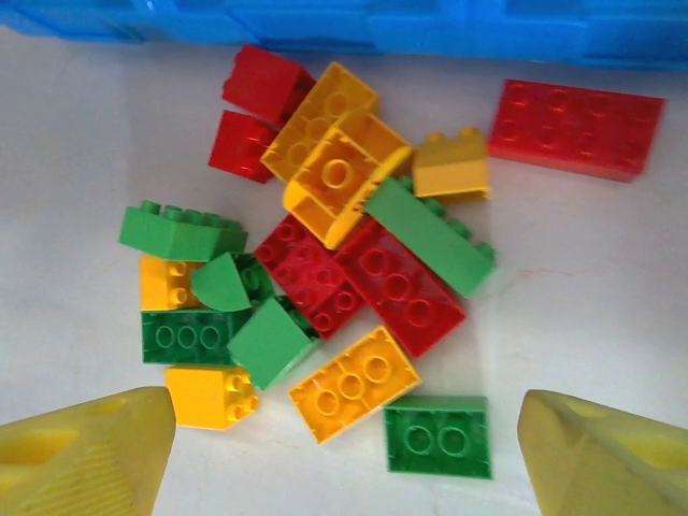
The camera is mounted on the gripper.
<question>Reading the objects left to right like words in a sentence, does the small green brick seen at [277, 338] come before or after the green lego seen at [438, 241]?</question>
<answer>Before.</answer>
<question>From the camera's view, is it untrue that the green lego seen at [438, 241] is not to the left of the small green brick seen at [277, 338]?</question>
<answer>No.</answer>
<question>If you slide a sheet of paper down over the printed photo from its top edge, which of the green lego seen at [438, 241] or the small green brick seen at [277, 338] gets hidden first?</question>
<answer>The green lego.</answer>
